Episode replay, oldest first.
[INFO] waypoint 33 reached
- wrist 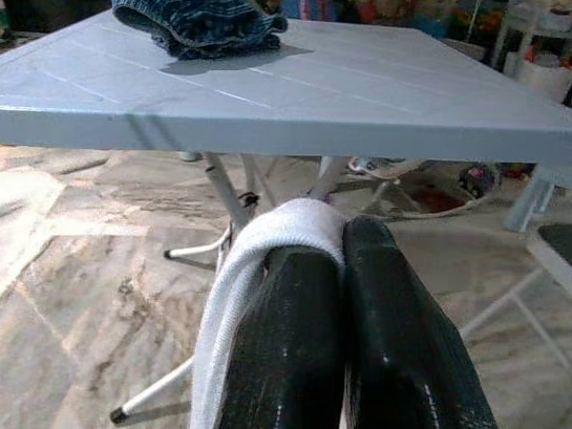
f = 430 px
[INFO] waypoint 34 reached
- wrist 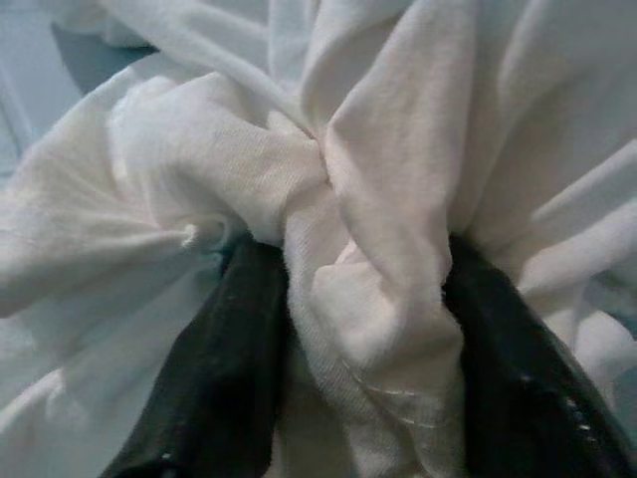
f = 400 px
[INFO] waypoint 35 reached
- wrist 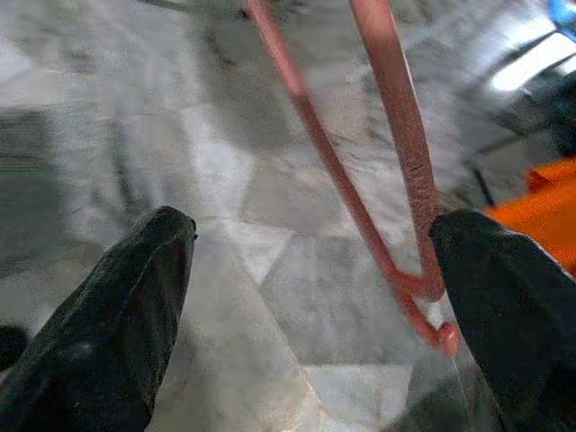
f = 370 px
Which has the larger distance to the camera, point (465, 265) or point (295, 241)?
point (295, 241)

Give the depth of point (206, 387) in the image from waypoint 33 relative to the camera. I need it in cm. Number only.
9.1

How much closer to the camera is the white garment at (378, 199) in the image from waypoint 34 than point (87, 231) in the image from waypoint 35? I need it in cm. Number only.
62.2

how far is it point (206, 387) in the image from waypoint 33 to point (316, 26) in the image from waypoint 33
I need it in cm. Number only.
99.4

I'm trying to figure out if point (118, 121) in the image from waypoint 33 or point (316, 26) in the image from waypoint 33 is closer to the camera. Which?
point (118, 121) in the image from waypoint 33

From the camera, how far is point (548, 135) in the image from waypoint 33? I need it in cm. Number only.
49.1

